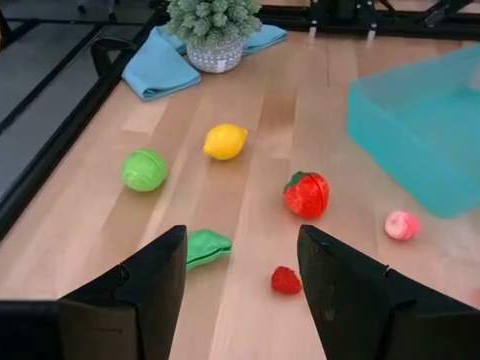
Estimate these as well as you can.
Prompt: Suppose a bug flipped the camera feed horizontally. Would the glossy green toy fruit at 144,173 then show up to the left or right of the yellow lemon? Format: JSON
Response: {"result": "right"}

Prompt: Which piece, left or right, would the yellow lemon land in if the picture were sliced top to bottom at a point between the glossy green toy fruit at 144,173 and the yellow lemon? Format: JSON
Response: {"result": "right"}

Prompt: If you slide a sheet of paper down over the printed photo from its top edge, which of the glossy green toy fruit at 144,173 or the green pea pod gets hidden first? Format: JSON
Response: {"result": "the glossy green toy fruit"}

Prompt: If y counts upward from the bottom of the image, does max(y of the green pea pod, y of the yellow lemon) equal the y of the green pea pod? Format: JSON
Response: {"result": "no"}

